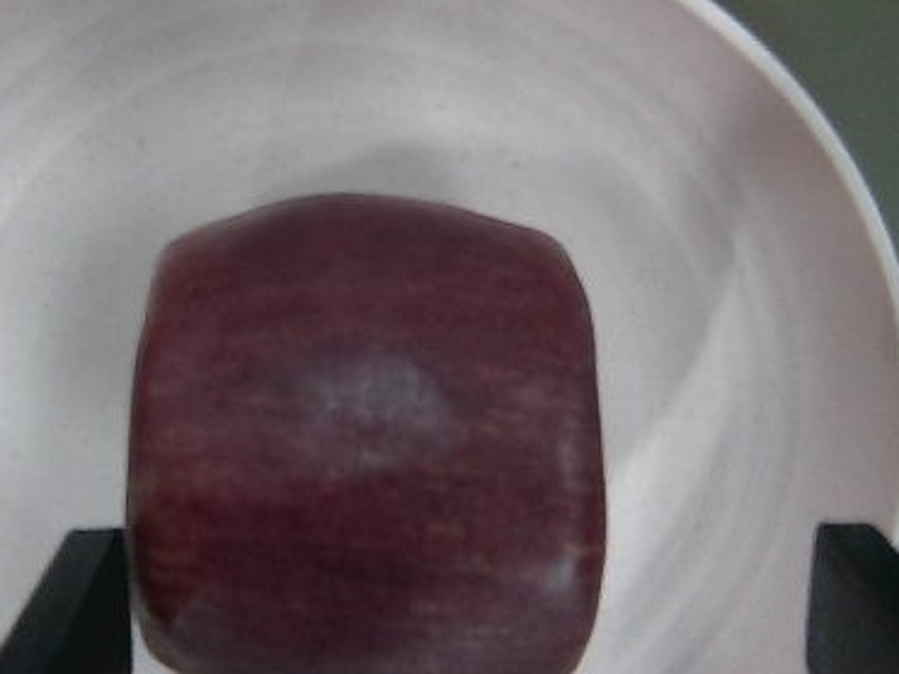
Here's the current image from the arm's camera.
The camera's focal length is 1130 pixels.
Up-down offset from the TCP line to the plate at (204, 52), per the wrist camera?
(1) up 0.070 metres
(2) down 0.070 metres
(1) up 0.070 metres
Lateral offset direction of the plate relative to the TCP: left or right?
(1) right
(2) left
(2) left
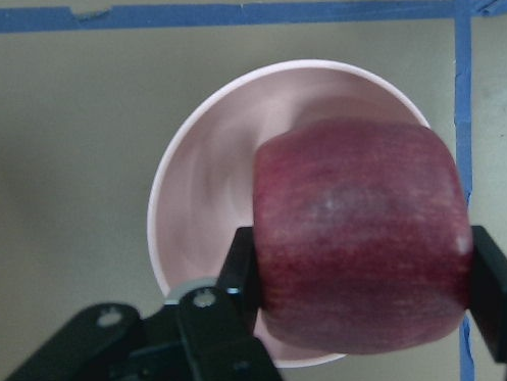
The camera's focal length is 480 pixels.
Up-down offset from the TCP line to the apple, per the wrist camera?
up 0.015 metres
